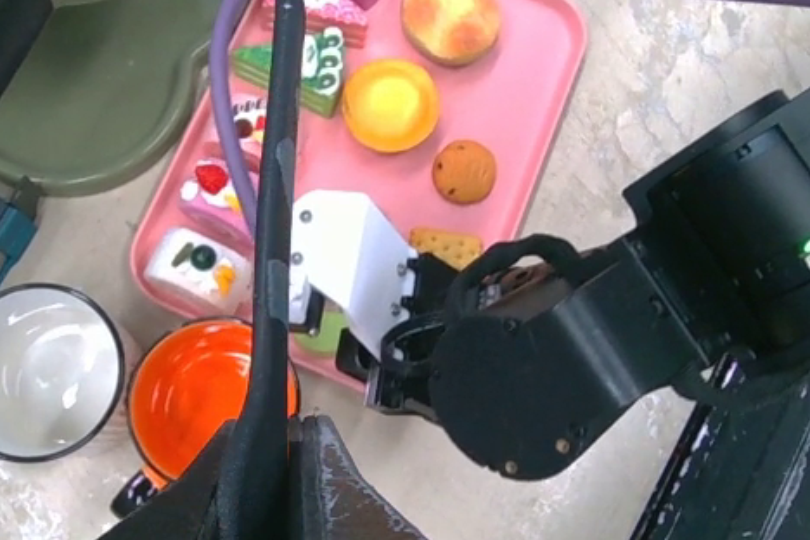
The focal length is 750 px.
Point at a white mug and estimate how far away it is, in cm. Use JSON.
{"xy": [40, 362], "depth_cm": 41.4}
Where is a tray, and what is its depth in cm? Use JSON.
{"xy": [504, 97], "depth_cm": 50.6}
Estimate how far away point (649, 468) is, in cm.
46.6
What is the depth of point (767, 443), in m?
0.467
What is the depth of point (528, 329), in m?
0.220
